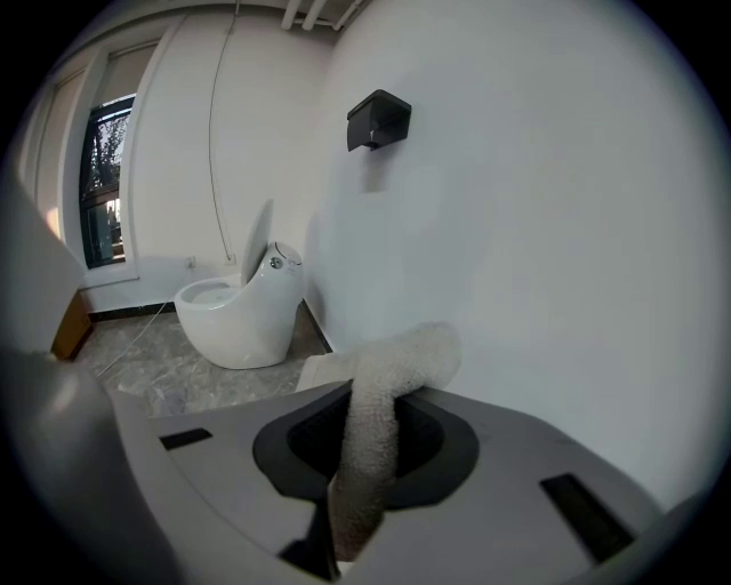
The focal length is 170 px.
> please estimate depth for the surface at (466, 210)
[inches] Digits only.
11.6
> the surface at (457, 217) further from lens than the surface at (511, 362)
(yes/no)
Yes.
> Tell me the distance from the viewpoint to the surface at (410, 155). [inches] Digits only.
15.1
